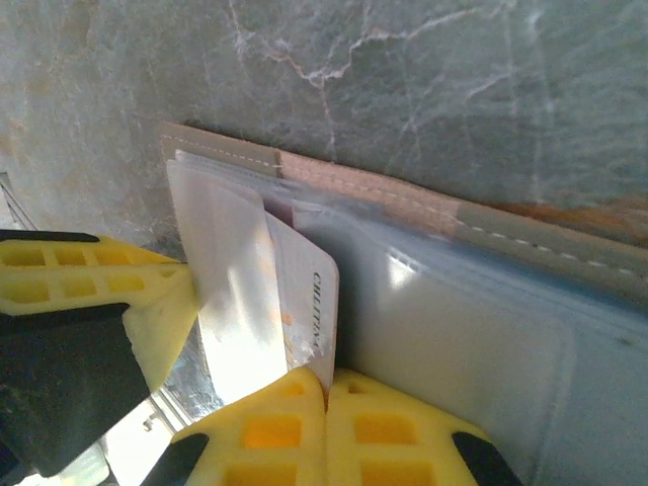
Prompt: distance from the holder @ (355, 182) to the spot at pixel (464, 332)?
A. 7 centimeters
B. 3 centimeters
Response: B

Prompt: What's the straight distance from the spot at pixel (4, 159) over to the spot at pixel (113, 318)?
A. 26 centimeters
B. 47 centimeters
Response: B

Prompt: am i right that the spot at pixel (164, 74) is further from camera than the holder @ (355, 182)
A. Yes
B. No
Response: A

Prompt: Is the camera more than 10 centimeters away from the spot at pixel (387, 43)?
A. Yes
B. No
Response: B

